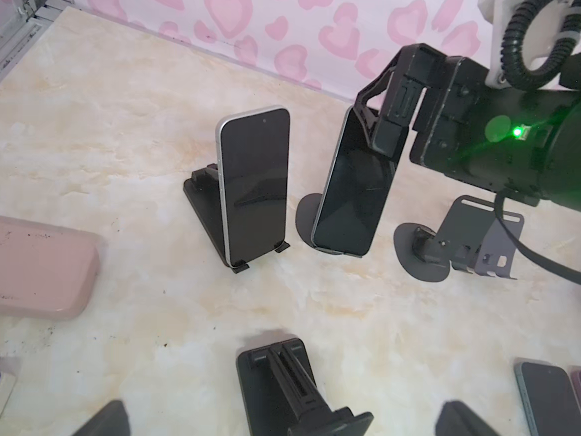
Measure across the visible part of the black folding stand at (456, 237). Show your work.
Real span ≈ 14.5 cm
Opposite edges: (394, 241), (507, 235)
Span in the image = √((507 - 394)² + (241 - 235)²) = 113 px
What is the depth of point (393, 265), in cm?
43.0
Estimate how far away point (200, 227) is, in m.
0.38
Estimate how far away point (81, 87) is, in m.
0.43
